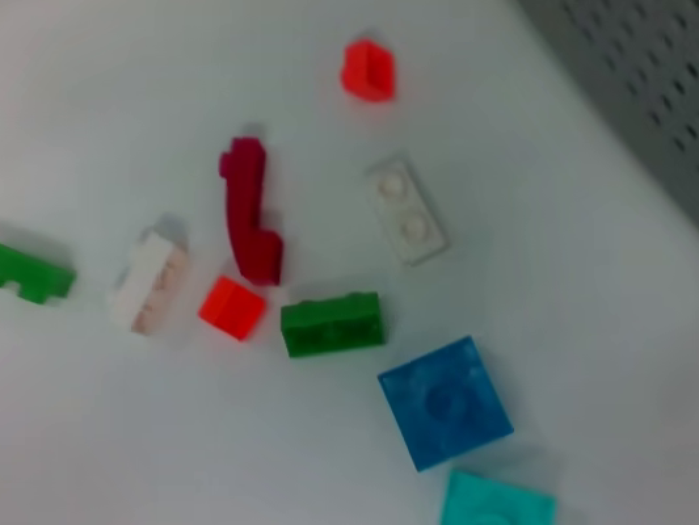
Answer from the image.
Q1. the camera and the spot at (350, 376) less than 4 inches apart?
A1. no

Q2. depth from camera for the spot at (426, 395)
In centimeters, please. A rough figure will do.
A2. Estimated at 25 centimeters.

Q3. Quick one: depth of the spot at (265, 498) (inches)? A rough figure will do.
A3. Looks like 10 inches.

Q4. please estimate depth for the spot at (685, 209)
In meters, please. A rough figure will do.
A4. It's 0.25 meters away.

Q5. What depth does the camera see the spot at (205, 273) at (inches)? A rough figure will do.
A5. The camera is 11 inches from the spot at (205, 273).

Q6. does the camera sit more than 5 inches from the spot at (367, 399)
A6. yes

